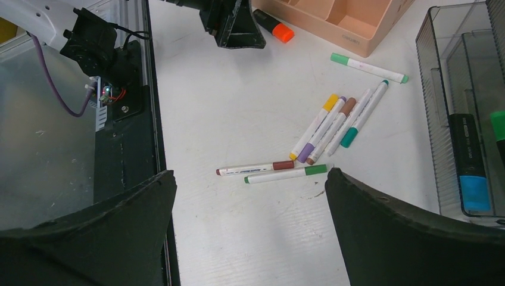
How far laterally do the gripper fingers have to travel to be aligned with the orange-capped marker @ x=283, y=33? 5.6 cm to the right
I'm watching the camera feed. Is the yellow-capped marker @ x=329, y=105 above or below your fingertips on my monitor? above
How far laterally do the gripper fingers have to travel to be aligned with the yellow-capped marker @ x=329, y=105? 11.9 cm to the right
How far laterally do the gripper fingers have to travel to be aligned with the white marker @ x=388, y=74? 20.9 cm to the right
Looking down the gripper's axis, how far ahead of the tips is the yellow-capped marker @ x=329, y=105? about 21.8 cm
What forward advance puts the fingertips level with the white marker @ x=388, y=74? about 25.1 cm
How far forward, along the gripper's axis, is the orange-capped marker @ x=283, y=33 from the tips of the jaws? about 37.1 cm
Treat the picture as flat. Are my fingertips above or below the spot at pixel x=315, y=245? above
